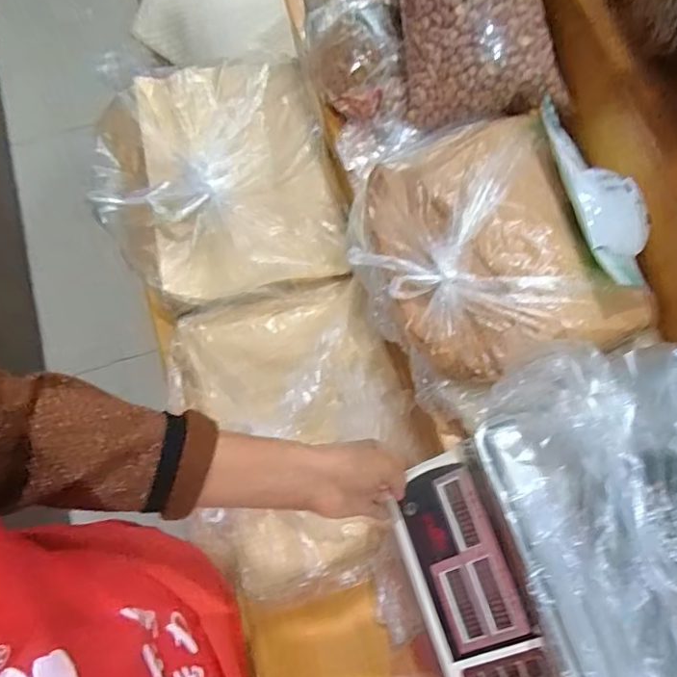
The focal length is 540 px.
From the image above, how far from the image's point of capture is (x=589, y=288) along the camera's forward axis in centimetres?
53.2

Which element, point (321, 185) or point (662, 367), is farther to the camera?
point (321, 185)

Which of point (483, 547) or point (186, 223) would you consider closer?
point (483, 547)

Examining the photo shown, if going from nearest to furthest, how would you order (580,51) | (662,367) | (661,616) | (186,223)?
(661,616)
(662,367)
(580,51)
(186,223)

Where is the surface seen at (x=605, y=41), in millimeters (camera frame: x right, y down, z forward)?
(316, -342, 637)

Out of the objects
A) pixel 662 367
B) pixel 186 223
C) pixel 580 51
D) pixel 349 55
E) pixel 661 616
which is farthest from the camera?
pixel 186 223

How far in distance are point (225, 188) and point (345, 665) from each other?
668 millimetres

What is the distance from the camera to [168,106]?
36.42 inches

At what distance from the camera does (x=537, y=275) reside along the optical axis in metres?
0.537

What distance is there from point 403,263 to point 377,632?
0.453 m

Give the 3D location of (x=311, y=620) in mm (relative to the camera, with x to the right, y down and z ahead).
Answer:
(-32, 363, 662)

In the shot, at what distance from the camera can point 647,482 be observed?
0.428m

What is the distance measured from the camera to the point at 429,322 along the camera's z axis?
0.558 metres

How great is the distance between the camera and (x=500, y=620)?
44.1 cm

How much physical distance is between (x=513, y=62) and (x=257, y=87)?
1.425 ft

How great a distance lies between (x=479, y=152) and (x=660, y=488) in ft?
1.292

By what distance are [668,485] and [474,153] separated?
39.6 cm

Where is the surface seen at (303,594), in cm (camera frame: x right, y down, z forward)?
(-4.1, 33.0, 66.8)

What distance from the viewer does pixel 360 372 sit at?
2.377 ft

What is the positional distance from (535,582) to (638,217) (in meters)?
0.387

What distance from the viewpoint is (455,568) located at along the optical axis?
47.6 cm

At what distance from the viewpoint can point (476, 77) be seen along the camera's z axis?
0.642 metres

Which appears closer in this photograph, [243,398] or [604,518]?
[604,518]
